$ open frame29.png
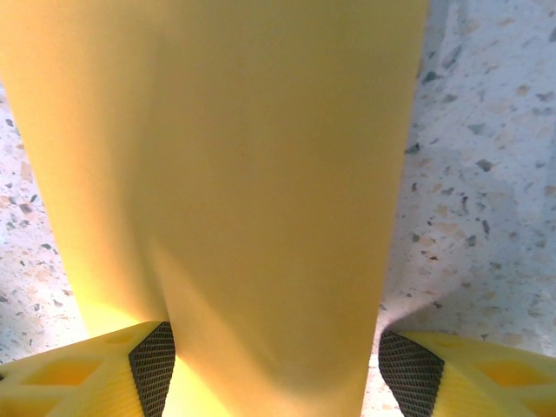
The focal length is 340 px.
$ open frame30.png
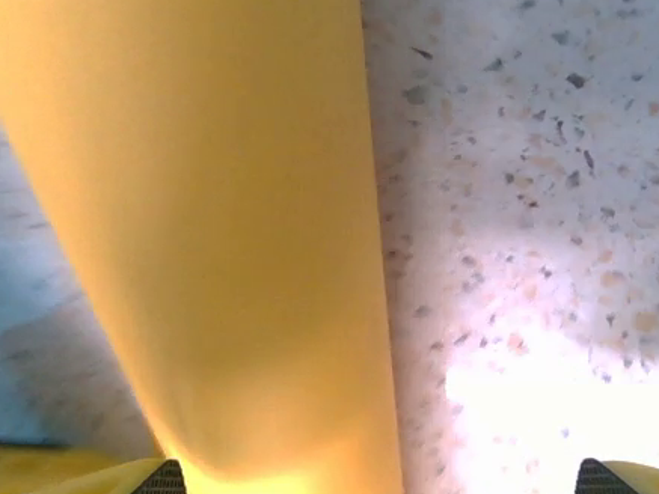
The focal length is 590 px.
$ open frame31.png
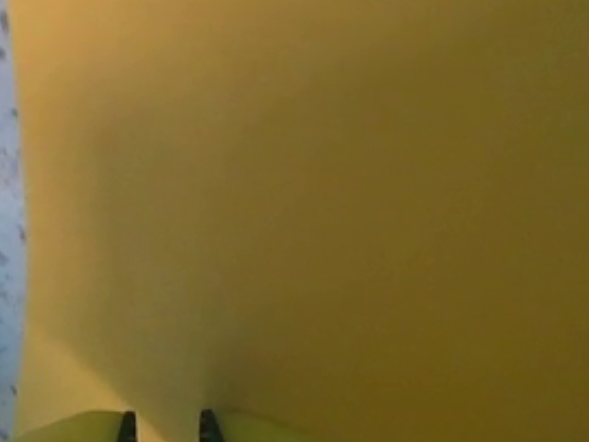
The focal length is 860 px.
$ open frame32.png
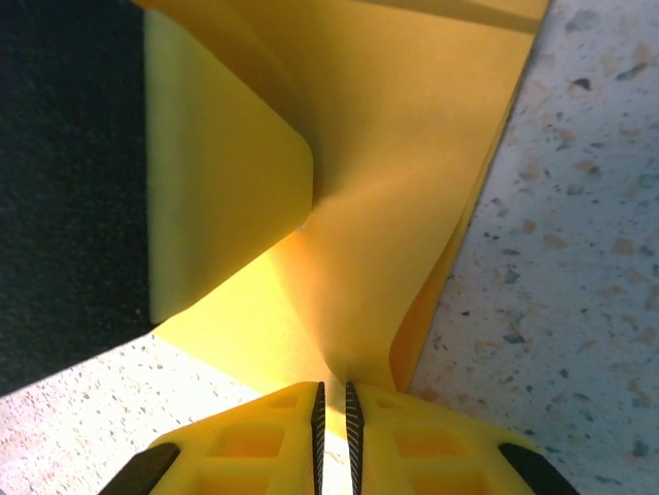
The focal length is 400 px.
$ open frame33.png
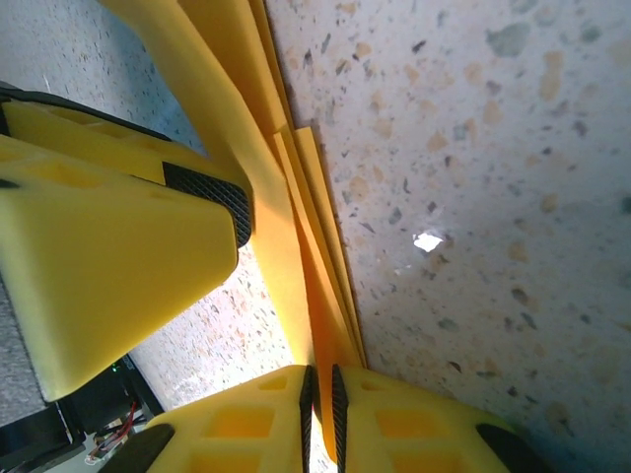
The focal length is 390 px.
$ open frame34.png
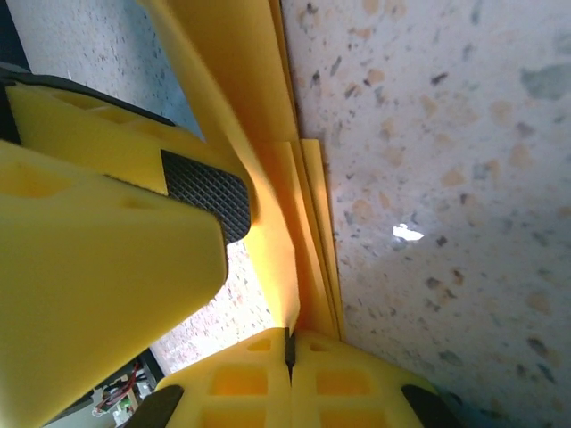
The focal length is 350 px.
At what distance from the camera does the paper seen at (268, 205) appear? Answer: Maybe 80 mm.
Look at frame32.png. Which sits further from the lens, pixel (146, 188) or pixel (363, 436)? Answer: Pixel (363, 436) is more distant.
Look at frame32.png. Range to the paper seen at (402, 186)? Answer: I'd say 73 mm.
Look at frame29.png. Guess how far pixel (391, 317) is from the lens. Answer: The camera is 84 mm from pixel (391, 317).
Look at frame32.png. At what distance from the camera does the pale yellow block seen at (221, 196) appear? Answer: Approximately 52 mm.
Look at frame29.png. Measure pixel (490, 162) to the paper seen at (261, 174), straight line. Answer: roughly 44 mm
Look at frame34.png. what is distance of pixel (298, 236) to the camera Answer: Close to 77 mm.
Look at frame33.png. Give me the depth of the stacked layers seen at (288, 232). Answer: It's about 86 mm away.
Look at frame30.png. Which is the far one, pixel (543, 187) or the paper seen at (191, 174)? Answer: Pixel (543, 187), by depth.
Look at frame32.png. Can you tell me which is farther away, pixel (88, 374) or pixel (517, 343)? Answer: The farther one is pixel (88, 374).
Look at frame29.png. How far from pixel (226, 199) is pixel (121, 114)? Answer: About 28 mm apart.
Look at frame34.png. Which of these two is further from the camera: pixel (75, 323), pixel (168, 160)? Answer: Pixel (168, 160).
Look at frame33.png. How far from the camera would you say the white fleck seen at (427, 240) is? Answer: 63 mm or so.
